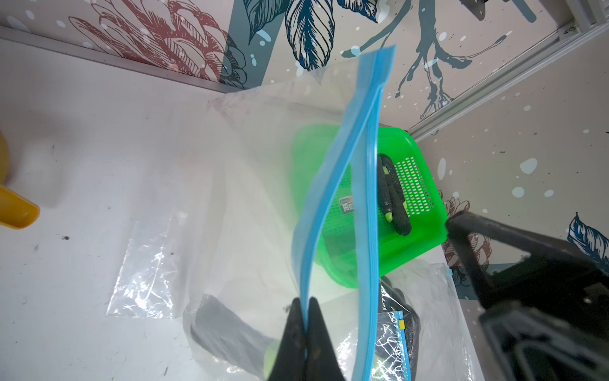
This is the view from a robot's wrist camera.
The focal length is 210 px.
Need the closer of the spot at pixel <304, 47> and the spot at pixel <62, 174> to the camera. spot at pixel <62, 174>
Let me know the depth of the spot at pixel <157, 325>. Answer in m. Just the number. 0.269
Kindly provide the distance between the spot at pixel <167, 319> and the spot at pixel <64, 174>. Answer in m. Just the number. 0.220
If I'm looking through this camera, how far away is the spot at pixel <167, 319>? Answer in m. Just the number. 0.276
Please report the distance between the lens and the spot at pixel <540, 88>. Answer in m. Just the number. 0.504
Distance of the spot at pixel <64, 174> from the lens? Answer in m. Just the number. 0.274
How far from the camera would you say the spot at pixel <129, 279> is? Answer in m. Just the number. 0.272
